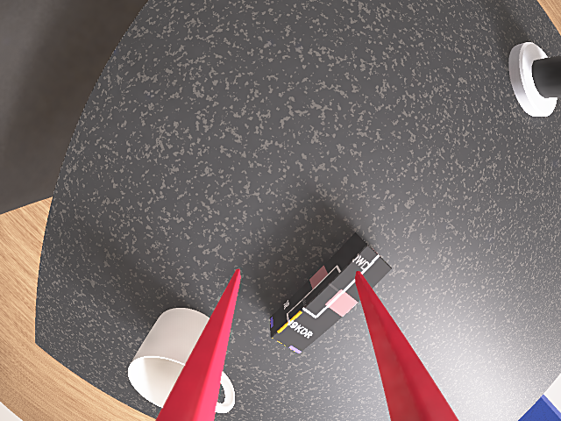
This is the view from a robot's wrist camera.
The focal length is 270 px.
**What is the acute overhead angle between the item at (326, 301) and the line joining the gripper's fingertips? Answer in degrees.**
50

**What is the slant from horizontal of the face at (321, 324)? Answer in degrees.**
0

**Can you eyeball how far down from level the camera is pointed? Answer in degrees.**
76

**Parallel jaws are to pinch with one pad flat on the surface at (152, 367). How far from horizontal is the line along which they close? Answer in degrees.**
2

